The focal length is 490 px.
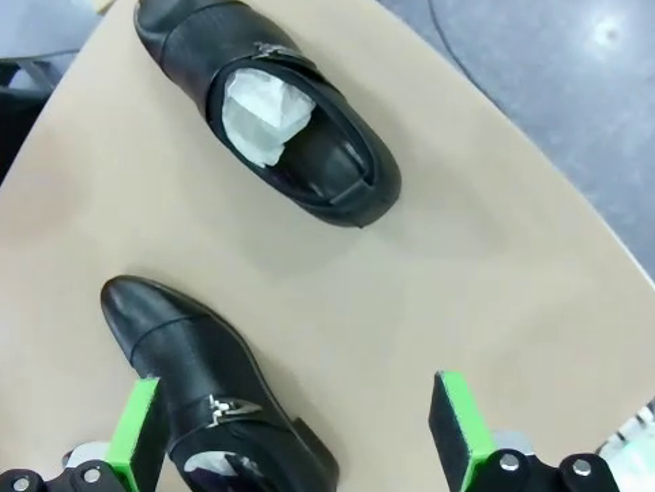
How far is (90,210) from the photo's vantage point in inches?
17.10

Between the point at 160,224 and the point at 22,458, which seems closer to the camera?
the point at 160,224

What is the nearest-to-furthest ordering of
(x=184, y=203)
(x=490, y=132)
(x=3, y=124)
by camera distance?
(x=490, y=132), (x=184, y=203), (x=3, y=124)

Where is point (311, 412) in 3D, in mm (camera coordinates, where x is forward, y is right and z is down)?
(410, -13, 143)

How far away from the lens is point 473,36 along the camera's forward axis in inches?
44.50

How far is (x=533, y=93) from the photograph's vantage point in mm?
1112

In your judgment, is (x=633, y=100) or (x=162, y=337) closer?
(x=162, y=337)

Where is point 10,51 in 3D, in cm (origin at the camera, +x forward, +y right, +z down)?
(150.9, -120.0, -75.2)

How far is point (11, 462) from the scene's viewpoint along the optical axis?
1.707 feet

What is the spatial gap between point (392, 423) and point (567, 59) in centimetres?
106.9

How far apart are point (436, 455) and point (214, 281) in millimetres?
243

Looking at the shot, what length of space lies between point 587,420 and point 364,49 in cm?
35.1

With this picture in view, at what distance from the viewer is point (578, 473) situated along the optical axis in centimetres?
8.4

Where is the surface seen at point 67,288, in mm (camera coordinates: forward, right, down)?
(453, -263, 43)

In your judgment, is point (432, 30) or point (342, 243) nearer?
point (342, 243)

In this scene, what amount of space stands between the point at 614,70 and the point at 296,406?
114.9 centimetres

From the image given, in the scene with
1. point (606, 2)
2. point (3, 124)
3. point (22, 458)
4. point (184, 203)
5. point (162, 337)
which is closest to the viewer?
point (162, 337)

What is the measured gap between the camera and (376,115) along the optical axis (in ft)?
1.202

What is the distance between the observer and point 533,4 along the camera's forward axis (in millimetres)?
1082

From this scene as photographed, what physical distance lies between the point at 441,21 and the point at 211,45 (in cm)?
100.2

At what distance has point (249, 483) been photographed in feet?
1.092

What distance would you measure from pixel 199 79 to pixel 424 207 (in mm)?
187

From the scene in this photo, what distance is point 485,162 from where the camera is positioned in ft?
1.158
